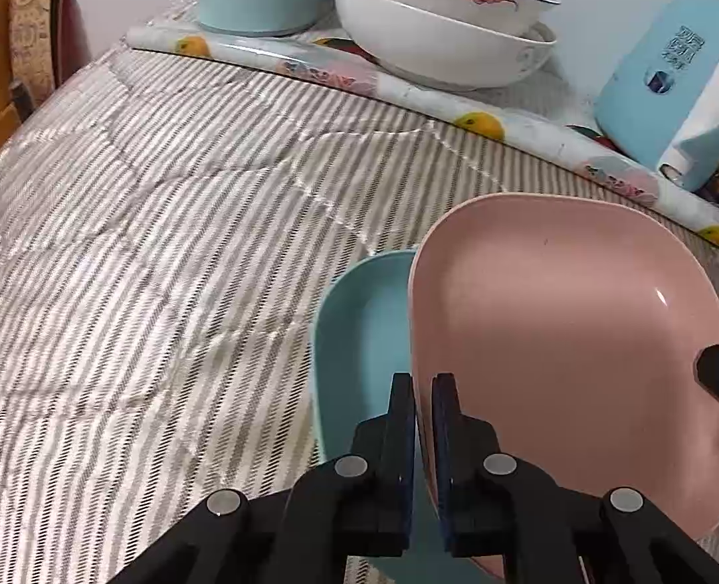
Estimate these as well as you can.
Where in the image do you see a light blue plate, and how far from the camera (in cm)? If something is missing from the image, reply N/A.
[361, 352], 16.4 centimetres
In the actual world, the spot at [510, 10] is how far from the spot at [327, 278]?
~22.3 centimetres
